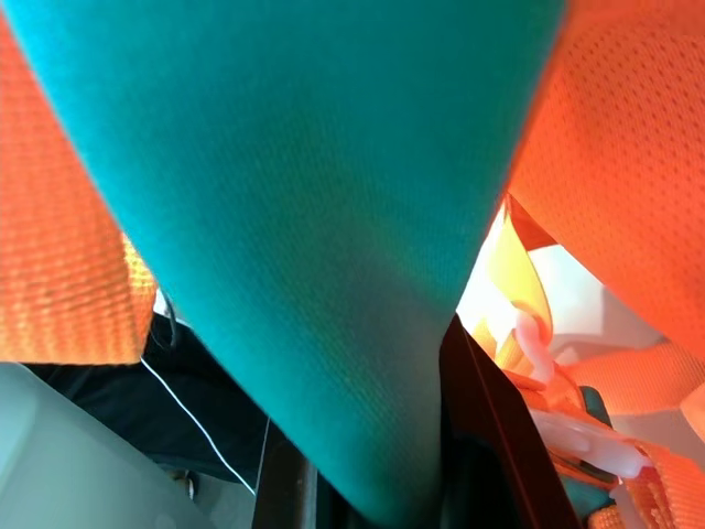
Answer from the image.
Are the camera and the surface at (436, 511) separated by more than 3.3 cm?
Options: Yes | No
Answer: Yes
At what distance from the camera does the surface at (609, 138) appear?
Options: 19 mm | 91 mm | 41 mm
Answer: 91 mm
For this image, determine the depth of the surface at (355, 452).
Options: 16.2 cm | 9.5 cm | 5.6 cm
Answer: 5.6 cm
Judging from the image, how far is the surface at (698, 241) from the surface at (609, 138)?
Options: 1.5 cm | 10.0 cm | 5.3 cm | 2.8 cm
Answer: 2.8 cm
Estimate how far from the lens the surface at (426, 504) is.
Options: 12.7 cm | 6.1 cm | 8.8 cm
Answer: 6.1 cm
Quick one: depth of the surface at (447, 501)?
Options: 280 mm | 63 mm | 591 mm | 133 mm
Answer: 63 mm
